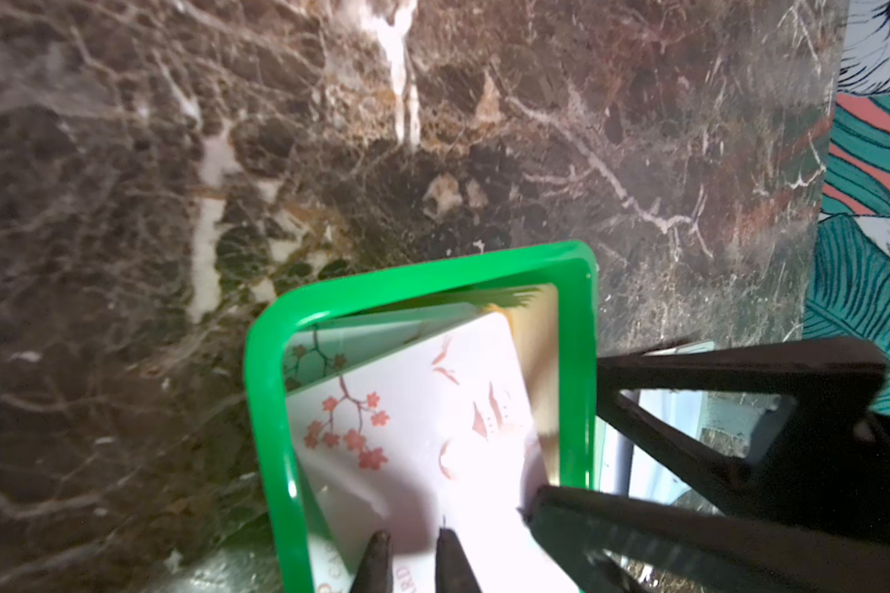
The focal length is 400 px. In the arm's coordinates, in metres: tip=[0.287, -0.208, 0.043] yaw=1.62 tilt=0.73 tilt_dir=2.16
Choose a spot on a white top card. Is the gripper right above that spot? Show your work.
White top card: pixel (415, 431)
Spot straight below the gripper: (405, 553)
Error right in the picture ~ 0.002 m
Error up in the picture ~ 0.028 m
Picture right, in the arm's axes = (cos(yaw), sin(yaw)) = (cos(1.62), sin(1.62)) = (-0.049, 0.999)
Picture up, in the arm's axes = (-sin(yaw), cos(yaw)) = (-0.999, -0.049)
Move = error right * picture right + error up * picture up = 0.002 * (-0.049, 0.999) + 0.028 * (-0.999, -0.049) = (-0.028, 0.001) m
Goal = tip + move = (0.287, -0.208) + (-0.028, 0.001) = (0.259, -0.207) m
Length of the move = sqrt((-0.028)**2 + 0.001**2) = 0.028 m
Lined up (within 0.02 m)? 0.028 >= 0.02, so no
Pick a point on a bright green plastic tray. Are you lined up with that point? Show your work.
Bright green plastic tray: pixel (561, 265)
Spot straight below the gripper: (405, 553)
Error right in the picture ~ 0.048 m
Error up in the picture ~ 0.064 m
Picture right, in the arm's axes = (cos(yaw), sin(yaw)) = (cos(1.62), sin(1.62)) = (-0.049, 0.999)
Picture up, in the arm's axes = (-sin(yaw), cos(yaw)) = (-0.999, -0.049)
Move = error right * picture right + error up * picture up = 0.048 * (-0.049, 0.999) + 0.064 * (-0.999, -0.049) = (-0.066, 0.045) m
Goal = tip + move = (0.287, -0.208) + (-0.066, 0.045) = (0.221, -0.163) m
Length of the move = sqrt((-0.066)**2 + 0.045**2) = 0.080 m
Lined up (within 0.02 m)? 0.080 >= 0.02, so no
